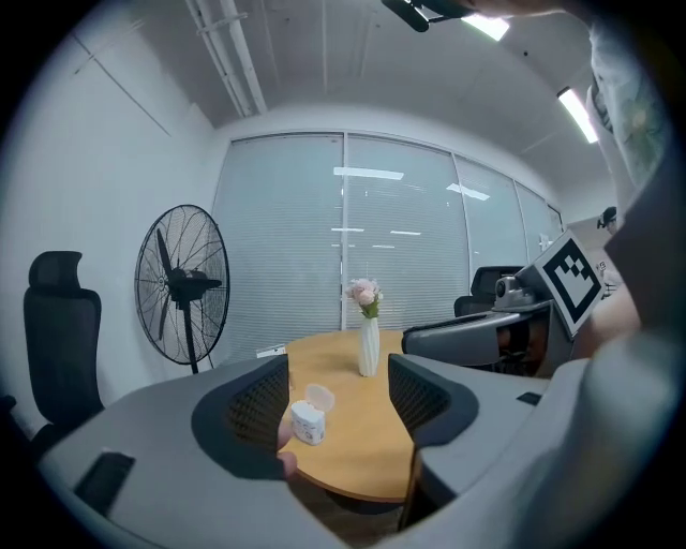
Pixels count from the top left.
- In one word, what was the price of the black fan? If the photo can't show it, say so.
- Unknown
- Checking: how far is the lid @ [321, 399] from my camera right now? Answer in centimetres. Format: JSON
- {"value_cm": 28.2}
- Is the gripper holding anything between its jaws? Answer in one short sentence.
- No, the gripper's jaws are open and not gripping anything.
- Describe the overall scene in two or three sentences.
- A gripper with dark, textured jaws reaches over a wooden table in an office-like room with white walls and glass partitions. There are pink flowers in a white vase and a small white open-topped container on the table. A large black fan and a black office chair stand to the left, and part of a person is visible on the right.
